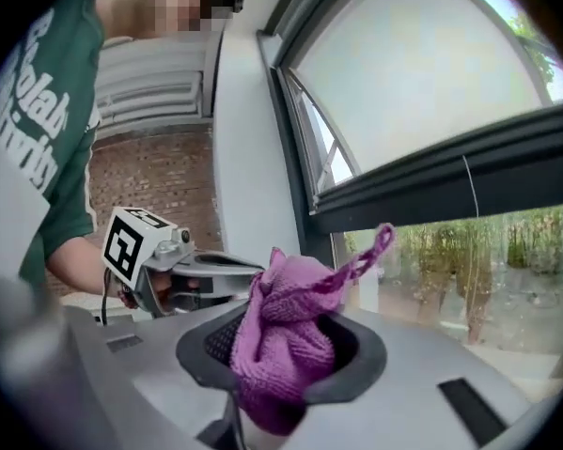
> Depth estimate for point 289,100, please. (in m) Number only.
0.474
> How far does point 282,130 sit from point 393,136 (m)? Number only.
0.409
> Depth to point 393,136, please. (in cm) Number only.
36.8
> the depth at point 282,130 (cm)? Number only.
49.9
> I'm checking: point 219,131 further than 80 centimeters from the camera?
No
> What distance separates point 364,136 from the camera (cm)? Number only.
45.7
